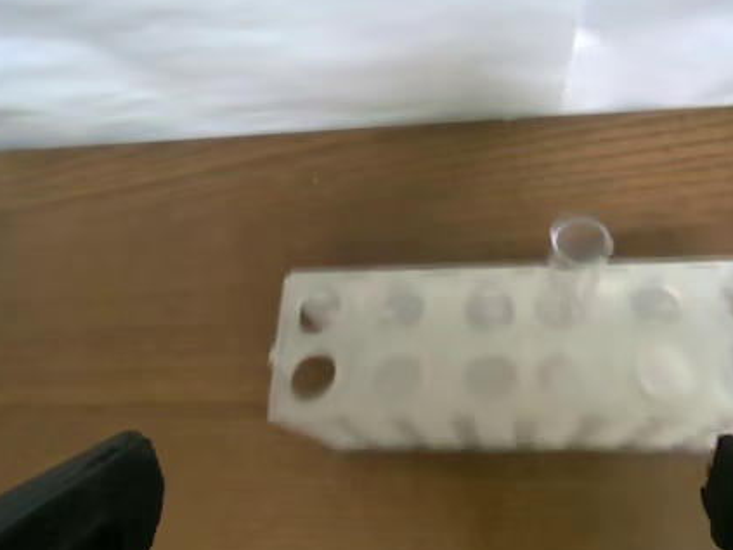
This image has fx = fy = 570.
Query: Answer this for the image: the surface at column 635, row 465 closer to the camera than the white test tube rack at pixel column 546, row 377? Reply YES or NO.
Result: NO
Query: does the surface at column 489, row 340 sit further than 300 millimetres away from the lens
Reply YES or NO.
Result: NO
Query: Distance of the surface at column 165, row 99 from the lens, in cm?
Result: 36.2 centimetres
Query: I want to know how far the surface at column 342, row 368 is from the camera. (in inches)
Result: 7.9 inches
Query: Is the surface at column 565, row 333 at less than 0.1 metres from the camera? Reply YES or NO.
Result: NO
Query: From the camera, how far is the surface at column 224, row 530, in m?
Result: 0.275 metres
